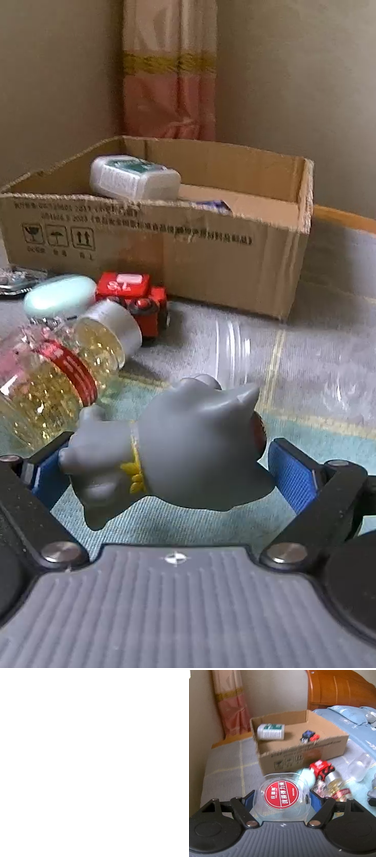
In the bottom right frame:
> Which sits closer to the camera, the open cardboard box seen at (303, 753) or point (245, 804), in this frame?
point (245, 804)
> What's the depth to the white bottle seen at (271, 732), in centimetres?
31.6 cm
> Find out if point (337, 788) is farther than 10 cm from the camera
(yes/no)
yes
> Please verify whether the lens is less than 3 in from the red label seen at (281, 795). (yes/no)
no
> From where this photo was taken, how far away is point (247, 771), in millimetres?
276 mm
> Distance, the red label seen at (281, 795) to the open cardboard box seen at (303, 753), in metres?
0.143 m
